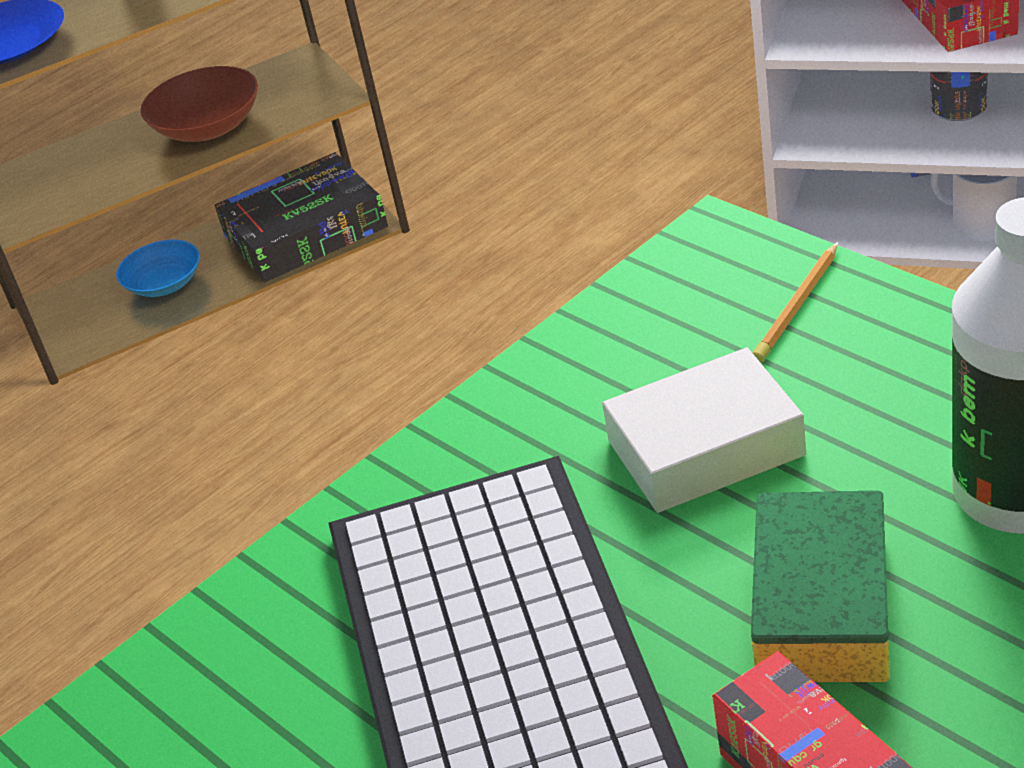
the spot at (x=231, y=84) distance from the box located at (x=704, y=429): 1.8 metres
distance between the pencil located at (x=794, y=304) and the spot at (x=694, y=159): 1.7 metres
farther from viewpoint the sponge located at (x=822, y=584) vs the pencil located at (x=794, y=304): the pencil
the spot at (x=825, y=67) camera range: 2.2 metres
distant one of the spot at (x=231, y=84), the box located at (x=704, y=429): the spot at (x=231, y=84)
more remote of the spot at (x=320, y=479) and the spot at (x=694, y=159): the spot at (x=694, y=159)
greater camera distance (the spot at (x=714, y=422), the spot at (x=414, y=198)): the spot at (x=414, y=198)
